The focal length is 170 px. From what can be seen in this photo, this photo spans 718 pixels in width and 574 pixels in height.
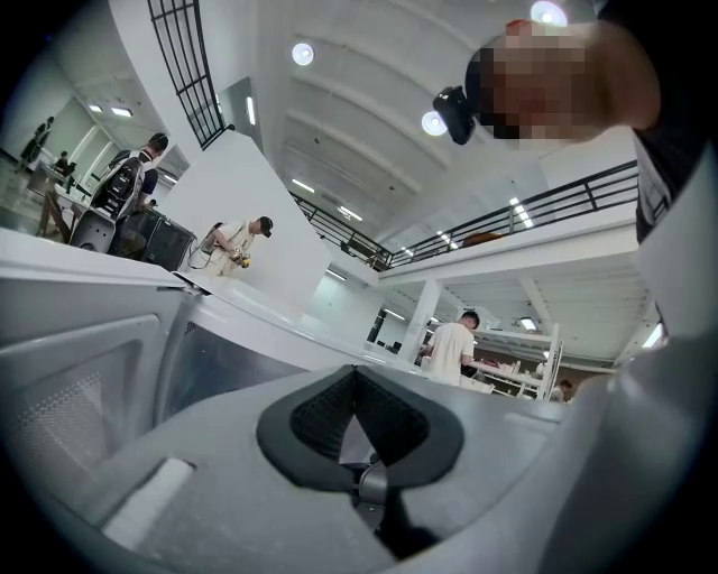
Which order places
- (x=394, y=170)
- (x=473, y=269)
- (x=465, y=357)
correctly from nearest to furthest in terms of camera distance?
(x=465, y=357), (x=473, y=269), (x=394, y=170)

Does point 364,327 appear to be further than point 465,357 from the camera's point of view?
Yes

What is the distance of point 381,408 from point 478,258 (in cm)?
285.5

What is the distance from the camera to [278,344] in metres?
0.149

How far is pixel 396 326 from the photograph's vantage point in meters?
5.677

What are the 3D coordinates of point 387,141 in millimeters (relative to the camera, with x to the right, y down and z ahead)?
(723, -3599, 3431)

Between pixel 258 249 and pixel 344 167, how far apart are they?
387.5 centimetres

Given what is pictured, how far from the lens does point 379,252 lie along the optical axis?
215.39 inches

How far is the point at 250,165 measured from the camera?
2.418 metres

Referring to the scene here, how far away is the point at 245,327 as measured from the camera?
0.134m

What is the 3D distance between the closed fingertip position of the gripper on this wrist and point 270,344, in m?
0.097

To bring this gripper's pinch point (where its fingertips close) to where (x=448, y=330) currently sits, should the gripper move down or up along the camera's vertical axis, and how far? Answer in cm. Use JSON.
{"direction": "down", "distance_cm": 43.3}

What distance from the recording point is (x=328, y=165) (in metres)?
4.593

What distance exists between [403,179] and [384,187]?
2.299 feet

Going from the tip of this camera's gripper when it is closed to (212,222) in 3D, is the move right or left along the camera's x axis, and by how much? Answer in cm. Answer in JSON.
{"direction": "left", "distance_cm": 232.2}

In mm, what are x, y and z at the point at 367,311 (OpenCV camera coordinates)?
(300, 852, 5678)

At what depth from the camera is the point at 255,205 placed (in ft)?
8.069

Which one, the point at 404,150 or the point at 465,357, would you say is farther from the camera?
the point at 404,150

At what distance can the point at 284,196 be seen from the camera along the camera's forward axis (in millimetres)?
2745

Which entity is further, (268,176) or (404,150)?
(404,150)

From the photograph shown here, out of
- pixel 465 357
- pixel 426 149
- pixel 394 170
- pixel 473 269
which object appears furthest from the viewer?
pixel 394 170

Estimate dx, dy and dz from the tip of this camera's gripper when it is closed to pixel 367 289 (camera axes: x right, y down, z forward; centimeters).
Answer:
(29.4, 7.5, 563.2)

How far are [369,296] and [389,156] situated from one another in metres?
4.296

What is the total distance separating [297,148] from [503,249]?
5924mm

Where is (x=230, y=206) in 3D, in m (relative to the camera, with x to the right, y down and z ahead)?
(-2.101, -1.305, 2.243)

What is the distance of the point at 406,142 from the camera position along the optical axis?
10.801 ft

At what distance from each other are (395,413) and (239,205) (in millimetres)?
3315
